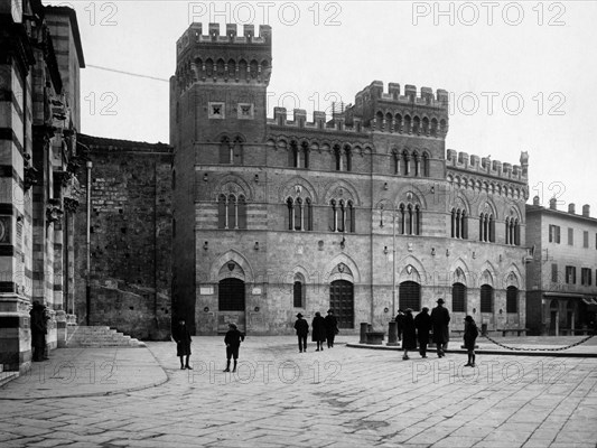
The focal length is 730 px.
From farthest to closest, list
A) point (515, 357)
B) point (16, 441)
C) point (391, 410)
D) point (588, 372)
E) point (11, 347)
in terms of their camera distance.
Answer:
1. point (515, 357)
2. point (588, 372)
3. point (11, 347)
4. point (391, 410)
5. point (16, 441)

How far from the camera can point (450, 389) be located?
42.7ft

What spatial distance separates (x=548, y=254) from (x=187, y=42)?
28273 mm

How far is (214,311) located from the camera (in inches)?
1430

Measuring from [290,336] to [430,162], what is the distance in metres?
13.6

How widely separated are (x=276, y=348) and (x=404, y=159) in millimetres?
18857

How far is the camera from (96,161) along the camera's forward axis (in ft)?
99.8

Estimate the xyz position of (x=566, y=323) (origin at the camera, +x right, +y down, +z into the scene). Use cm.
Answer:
(1865, 691, 5092)

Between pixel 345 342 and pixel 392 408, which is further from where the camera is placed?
pixel 345 342

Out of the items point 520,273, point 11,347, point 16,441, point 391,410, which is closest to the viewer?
point 16,441

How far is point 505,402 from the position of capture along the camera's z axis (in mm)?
11190

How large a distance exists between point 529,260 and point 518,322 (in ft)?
13.9

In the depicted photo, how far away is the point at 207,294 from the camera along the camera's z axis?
36309 millimetres

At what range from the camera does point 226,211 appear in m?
37.3

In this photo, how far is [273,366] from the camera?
18.5 metres

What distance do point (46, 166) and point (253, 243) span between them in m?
18.8

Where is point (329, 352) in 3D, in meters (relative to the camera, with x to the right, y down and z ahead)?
(1.03, 4.22, 24.02)

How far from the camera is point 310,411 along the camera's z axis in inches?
411

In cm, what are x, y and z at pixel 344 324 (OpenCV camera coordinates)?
(247, 538, 3922)

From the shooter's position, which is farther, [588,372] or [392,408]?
[588,372]

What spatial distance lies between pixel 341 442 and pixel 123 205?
24.0m

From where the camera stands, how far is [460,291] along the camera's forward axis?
1706 inches
